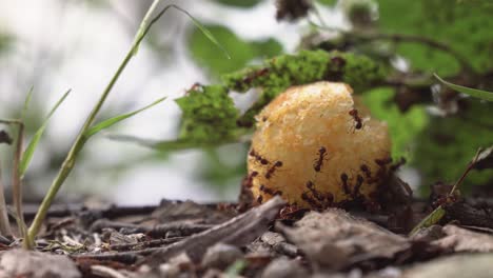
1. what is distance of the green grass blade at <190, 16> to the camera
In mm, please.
~230mm
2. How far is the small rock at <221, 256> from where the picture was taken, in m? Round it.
~0.19m
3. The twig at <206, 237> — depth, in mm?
~204mm
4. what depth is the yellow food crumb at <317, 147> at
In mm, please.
~245mm
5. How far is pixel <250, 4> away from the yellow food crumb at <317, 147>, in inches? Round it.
~5in
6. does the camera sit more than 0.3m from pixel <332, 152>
No
